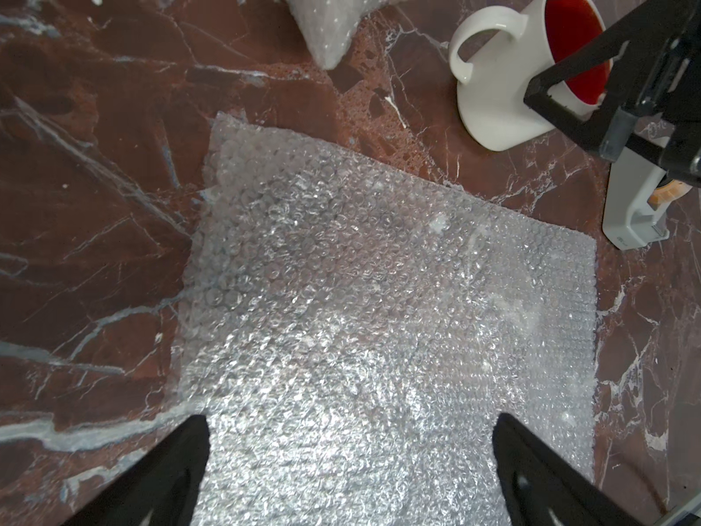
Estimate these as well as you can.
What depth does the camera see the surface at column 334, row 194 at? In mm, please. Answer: 206
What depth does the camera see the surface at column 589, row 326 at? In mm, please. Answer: 327
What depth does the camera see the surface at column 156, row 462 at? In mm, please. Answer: 72
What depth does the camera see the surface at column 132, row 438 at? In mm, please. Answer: 150
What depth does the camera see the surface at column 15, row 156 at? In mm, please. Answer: 137
